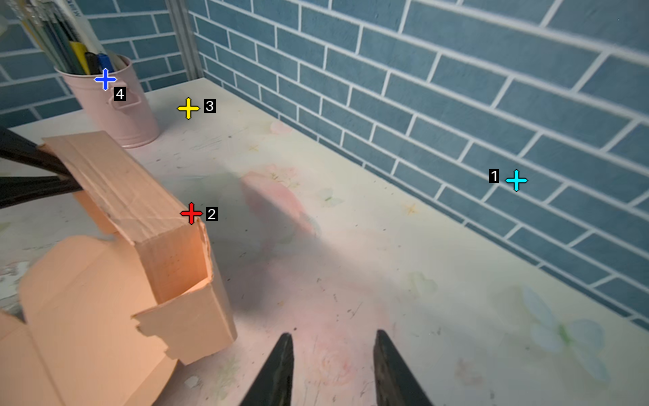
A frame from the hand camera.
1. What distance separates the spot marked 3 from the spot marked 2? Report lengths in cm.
50.6
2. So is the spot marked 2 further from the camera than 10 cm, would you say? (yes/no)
Yes
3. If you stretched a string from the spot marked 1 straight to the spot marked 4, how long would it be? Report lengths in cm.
63.4
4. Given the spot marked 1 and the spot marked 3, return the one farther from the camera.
spot marked 3
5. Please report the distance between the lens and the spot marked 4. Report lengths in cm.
35.1
